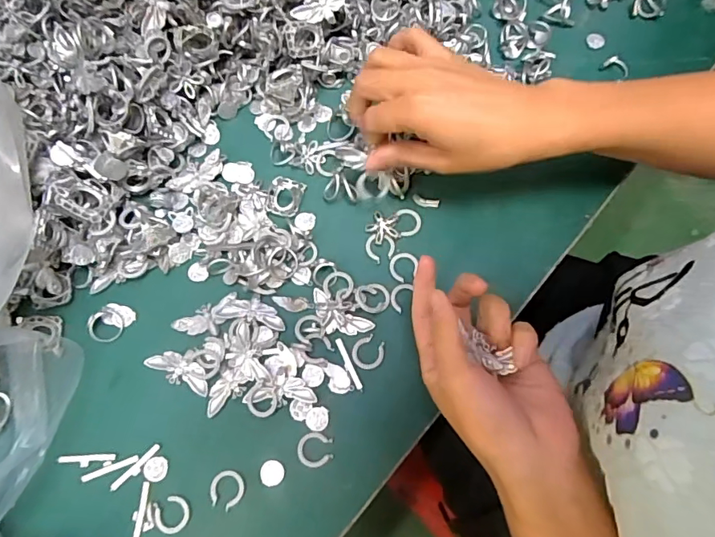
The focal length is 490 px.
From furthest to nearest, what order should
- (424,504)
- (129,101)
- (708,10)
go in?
(424,504) → (708,10) → (129,101)

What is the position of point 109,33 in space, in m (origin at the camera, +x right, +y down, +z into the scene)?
(-0.176, -0.167, 0.349)

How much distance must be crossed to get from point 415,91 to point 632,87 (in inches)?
5.37

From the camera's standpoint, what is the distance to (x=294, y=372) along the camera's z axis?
33.3 cm

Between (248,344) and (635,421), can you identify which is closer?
(635,421)

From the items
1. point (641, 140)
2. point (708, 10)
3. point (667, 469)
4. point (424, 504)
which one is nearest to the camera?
point (667, 469)

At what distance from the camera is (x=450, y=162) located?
1.007ft

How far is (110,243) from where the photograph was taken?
0.342m

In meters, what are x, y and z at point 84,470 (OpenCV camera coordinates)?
(-0.176, 0.130, 0.316)

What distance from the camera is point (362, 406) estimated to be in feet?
1.081

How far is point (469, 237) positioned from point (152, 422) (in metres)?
0.257

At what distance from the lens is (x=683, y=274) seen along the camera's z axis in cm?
25.5

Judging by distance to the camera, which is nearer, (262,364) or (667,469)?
(667,469)

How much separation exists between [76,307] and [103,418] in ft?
0.270

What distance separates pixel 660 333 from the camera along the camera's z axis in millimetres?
231

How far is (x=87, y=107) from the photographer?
1.085 ft

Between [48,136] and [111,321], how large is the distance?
13.3 cm

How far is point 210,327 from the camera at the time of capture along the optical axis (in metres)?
0.344

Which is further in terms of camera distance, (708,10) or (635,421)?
(708,10)

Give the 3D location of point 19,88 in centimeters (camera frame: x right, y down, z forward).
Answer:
(-23.2, -12.3, 33.7)

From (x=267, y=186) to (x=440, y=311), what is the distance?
0.569 ft

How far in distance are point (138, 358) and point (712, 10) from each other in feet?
1.802

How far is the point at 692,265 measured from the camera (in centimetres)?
25.3
